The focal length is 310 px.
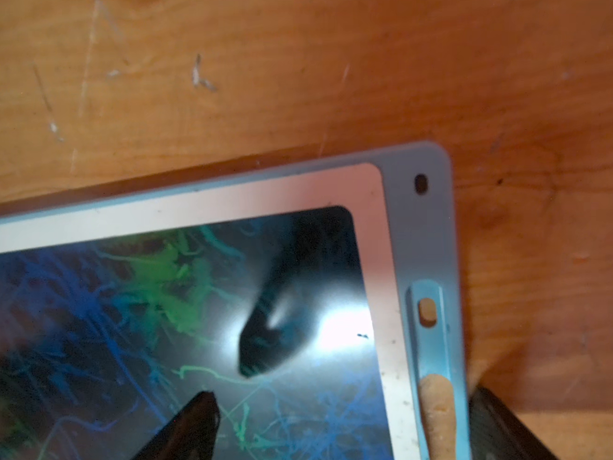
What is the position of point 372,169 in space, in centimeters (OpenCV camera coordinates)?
(1.6, -1.4, 7.3)

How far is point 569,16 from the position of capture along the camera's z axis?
56 mm

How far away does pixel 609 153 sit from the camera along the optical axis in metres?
0.060

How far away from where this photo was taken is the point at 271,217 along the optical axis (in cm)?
8.4

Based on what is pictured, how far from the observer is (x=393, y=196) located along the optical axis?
0.074 metres

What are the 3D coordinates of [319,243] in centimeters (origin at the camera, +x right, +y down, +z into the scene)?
(0.4, 0.3, 8.3)

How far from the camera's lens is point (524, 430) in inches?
2.74

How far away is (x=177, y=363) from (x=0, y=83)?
0.095 metres

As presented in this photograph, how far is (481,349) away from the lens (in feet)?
0.272

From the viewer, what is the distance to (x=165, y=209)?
0.093m

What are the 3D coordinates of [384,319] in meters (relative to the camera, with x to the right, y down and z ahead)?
(0.022, 0.023, 0.085)

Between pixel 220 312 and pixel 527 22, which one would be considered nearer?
pixel 527 22

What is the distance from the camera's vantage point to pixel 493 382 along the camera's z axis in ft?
0.279

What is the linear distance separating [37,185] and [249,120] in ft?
0.253

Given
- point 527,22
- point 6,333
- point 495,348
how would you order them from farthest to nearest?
point 6,333 > point 495,348 > point 527,22

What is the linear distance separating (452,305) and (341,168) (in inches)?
1.75

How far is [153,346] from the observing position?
4.48 inches

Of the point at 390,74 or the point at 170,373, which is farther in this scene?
the point at 170,373

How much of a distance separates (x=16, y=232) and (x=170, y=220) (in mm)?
59

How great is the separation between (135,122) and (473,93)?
0.289 ft

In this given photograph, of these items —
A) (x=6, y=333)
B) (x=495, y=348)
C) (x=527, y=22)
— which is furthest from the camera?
(x=6, y=333)

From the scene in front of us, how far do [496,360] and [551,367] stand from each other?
0.046 feet

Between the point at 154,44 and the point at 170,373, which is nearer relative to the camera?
the point at 154,44
